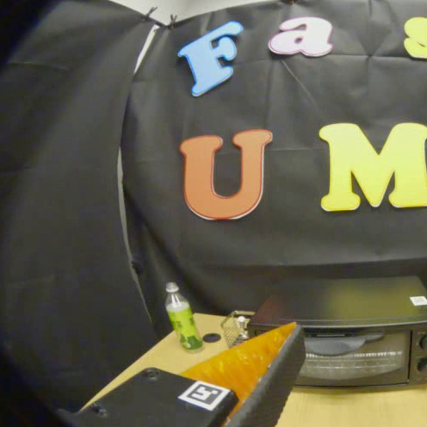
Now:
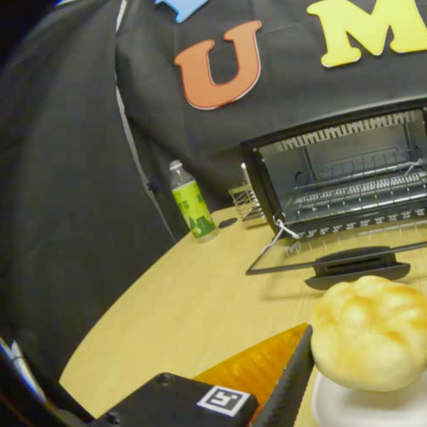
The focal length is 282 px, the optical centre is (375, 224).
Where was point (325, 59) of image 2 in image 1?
[325, 202]
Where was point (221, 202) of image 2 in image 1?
[205, 307]
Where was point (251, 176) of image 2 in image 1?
hidden
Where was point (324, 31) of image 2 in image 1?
[330, 165]
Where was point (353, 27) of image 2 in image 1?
[359, 166]
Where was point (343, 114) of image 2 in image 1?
[338, 328]
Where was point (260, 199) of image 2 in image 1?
hidden
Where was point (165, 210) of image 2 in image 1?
[146, 292]
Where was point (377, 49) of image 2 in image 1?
[376, 200]
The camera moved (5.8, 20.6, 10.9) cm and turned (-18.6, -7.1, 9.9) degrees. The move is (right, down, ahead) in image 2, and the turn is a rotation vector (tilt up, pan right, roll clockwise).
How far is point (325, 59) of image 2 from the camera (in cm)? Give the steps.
Same point in image 1: (325, 202)
Lens distortion: too large to triangulate
Estimated depth ≈ 65.5 cm
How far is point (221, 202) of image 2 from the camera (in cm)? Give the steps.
Same point in image 1: (205, 307)
Lens distortion: too large to triangulate
Estimated depth ≈ 79.4 cm
